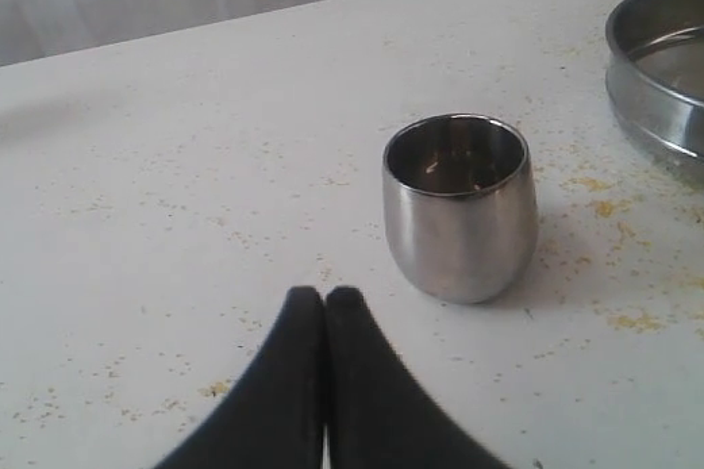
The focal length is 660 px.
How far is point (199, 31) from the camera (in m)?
0.70
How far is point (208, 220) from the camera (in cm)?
41.6
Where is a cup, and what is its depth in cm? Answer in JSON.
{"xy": [461, 206], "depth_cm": 28.3}
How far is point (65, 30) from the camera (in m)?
0.78
